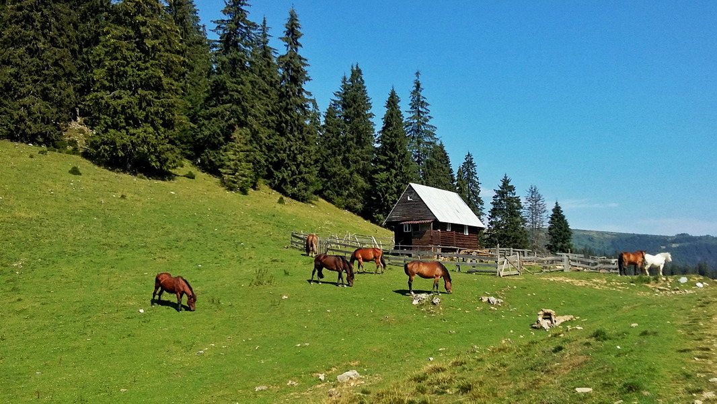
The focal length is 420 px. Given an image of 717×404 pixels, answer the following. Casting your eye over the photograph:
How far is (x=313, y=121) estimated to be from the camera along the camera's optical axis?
207 feet

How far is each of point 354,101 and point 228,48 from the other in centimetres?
2140

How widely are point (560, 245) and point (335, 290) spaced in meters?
67.7

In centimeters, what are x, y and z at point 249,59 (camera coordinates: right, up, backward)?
(-1362, 1784, -5300)

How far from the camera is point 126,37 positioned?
140 feet

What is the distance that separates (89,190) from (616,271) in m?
43.8

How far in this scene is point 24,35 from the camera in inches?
1570

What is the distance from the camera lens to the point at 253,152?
51000 mm

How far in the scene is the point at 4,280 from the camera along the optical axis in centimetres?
1978

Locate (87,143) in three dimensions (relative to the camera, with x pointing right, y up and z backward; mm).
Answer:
(-26489, 5678, -41250)

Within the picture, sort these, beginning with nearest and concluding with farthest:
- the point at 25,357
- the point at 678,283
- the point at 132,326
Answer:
the point at 25,357
the point at 132,326
the point at 678,283

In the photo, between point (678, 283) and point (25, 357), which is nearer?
point (25, 357)

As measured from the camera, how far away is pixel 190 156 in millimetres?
54344

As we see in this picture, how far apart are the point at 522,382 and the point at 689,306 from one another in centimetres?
921

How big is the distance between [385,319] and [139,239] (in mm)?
20511

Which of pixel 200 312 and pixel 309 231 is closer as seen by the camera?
pixel 200 312

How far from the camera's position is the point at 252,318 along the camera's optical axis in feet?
54.4

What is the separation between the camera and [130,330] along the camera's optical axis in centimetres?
1468

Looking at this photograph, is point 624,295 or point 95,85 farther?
point 95,85

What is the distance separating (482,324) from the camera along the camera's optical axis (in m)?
16.2

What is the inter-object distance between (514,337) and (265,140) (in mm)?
44320

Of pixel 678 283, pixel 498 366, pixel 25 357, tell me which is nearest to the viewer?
pixel 498 366

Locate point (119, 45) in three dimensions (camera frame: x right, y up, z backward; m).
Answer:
(-23.14, 15.14, -40.91)
